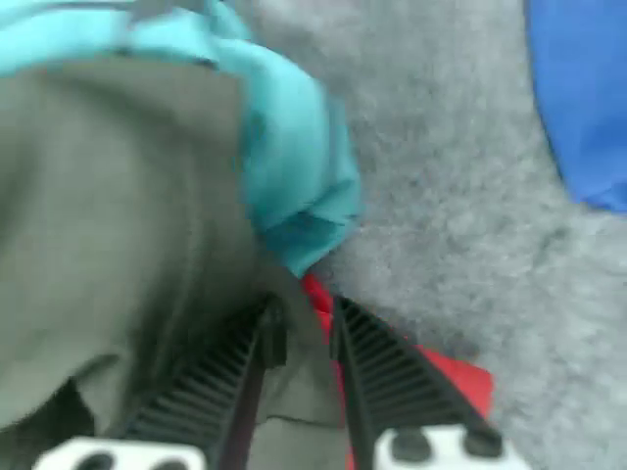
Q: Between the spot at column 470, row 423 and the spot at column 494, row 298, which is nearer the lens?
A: the spot at column 470, row 423
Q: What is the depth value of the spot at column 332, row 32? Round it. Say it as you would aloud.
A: fourteen centimetres
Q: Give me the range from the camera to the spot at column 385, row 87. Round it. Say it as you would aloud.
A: fifteen centimetres
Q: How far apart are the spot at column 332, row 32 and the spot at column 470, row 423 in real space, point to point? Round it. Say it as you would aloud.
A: twelve centimetres
